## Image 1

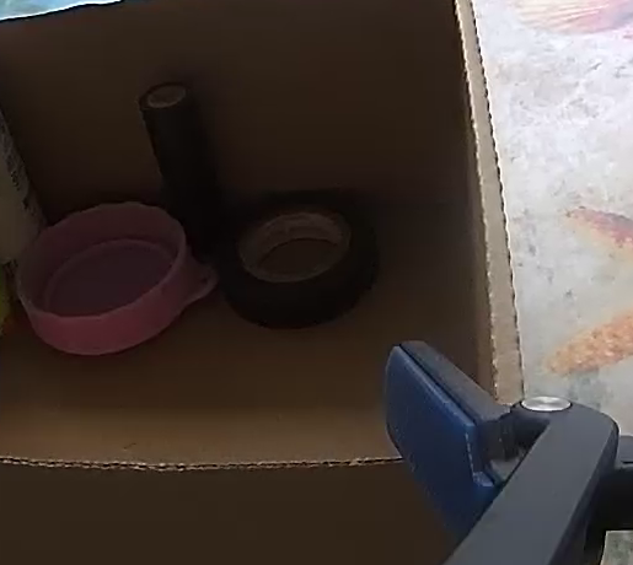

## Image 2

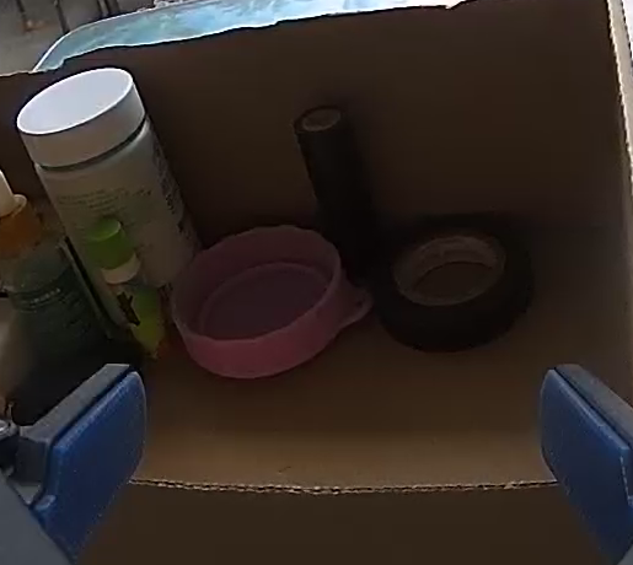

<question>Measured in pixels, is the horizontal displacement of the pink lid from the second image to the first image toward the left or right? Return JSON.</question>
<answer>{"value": "left"}</answer>
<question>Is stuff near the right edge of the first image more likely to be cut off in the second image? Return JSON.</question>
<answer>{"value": "yes"}</answer>
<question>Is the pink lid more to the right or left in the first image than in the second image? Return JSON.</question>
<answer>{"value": "left"}</answer>
